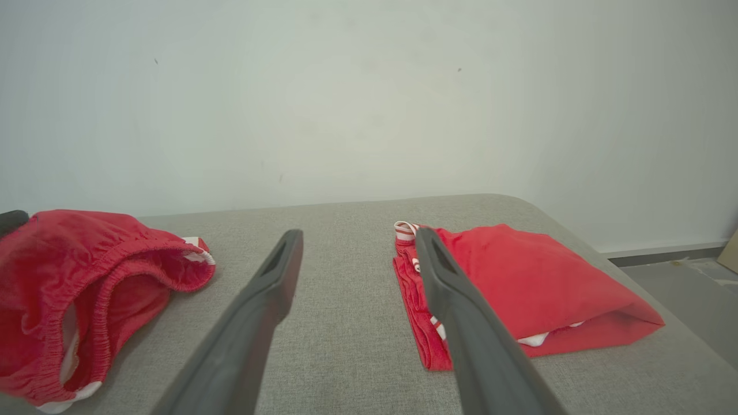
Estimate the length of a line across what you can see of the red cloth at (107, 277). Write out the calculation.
Real size ≈ 13.5 cm
Edge pixels: (107, 213), (107, 370)
Size in the image = 370 - 213 = 157 px
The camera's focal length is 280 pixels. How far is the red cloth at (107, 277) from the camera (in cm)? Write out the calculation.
Depth = focal length · real size / size in the image = 280 · 13.5 / 157 = 24.1 cm
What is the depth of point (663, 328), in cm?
25.6
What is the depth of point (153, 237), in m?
0.263
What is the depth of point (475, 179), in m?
0.655
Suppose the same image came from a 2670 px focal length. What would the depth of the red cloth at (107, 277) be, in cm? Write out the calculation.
Depth = focal length · real size / size in the image = 2670 · 13.5 / 157 = 229.6 cm
